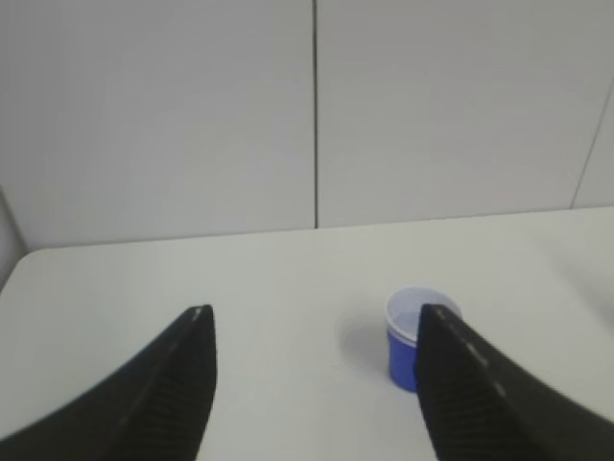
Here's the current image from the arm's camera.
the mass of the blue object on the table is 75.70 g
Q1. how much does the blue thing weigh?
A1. 75.70 g

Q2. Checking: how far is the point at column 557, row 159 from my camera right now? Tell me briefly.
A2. The point at column 557, row 159 sits about 67.9 centimeters away.

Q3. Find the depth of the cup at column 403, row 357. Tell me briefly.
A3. Looks like 42.1 centimeters.

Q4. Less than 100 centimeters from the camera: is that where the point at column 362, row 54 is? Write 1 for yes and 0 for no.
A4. 1

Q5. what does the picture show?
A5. it shows a gripper's two dark fingers over a white surface with one short blue round object with a pale top on it, and grey panels behind.

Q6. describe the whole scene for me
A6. a mostly bare white tabletop runs up to plain grey panels at the back. a short blue cylindrical object with a pale top stands on it, right of centre. two dark, blurry gripper fingers reach in from the bottom of the view.

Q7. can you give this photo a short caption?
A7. a small blue cylinder with a pale top sits on a white table by a gripper's dark fingers.

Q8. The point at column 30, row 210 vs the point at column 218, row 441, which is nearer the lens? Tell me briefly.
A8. The point at column 218, row 441 sits closer.

